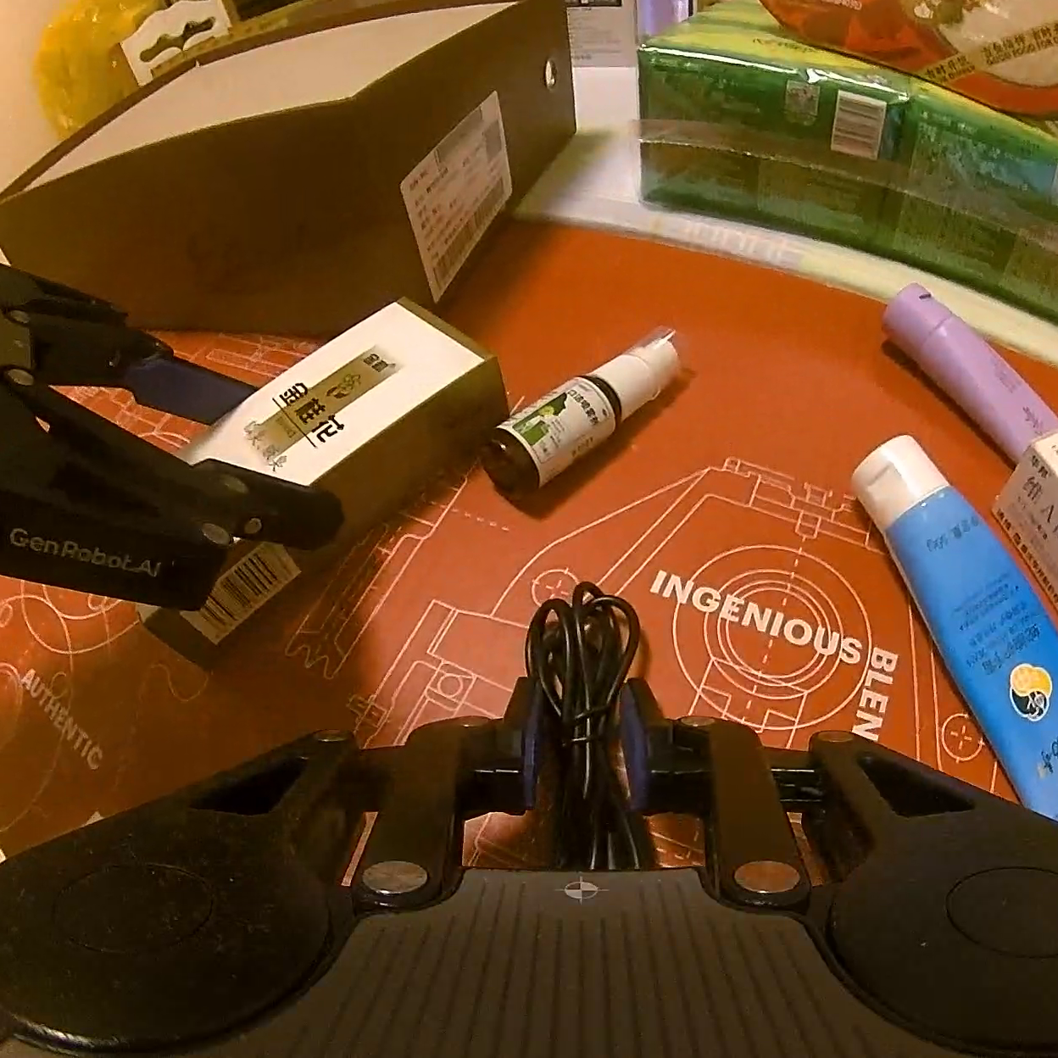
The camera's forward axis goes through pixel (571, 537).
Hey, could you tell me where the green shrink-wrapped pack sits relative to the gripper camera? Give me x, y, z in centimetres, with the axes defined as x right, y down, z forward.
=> (13.9, -17.9, 23.5)
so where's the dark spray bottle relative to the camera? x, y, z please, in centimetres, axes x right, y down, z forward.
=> (-0.2, -4.0, 20.4)
